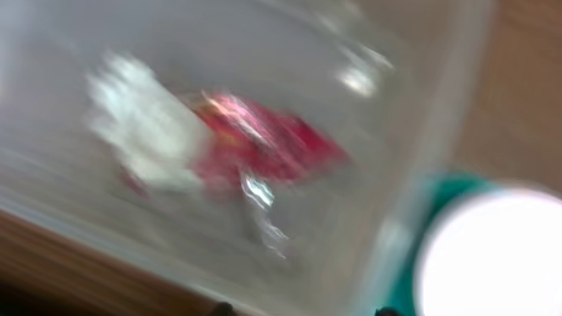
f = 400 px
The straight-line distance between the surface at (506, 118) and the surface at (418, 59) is 3 in.
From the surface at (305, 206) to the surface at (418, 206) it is 3 in.
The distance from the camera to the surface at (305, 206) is 10 in.
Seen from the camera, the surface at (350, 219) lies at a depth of 10 in.
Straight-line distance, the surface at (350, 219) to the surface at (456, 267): 3 in.
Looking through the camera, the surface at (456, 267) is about 8 in away.
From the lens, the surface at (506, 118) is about 11 in away.
